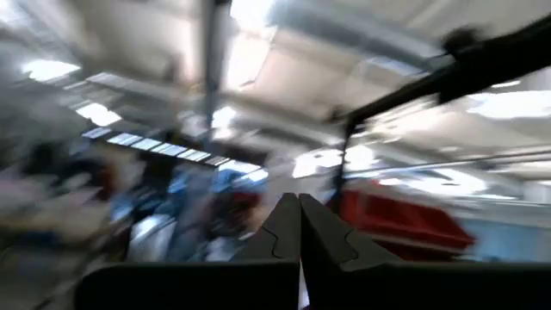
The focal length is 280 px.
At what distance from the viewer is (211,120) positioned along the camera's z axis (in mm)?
3726

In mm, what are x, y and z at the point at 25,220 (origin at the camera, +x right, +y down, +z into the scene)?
(-2431, 602, 2655)

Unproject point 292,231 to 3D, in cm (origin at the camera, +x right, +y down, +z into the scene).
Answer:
(0.4, 1.9, 7.2)

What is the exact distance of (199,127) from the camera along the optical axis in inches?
147.32

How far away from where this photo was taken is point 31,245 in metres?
2.572

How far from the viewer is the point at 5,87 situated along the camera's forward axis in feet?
9.943

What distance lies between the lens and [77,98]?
3402 mm

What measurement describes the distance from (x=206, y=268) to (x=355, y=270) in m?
0.032

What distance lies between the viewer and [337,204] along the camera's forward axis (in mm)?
769

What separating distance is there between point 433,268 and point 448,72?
20.13 inches

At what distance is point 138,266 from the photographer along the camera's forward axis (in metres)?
0.034

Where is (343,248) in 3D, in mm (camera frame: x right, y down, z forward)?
(15, 21, 63)

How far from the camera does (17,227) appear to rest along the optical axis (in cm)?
260.7

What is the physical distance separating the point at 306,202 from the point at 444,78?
0.473m

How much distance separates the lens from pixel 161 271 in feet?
0.113
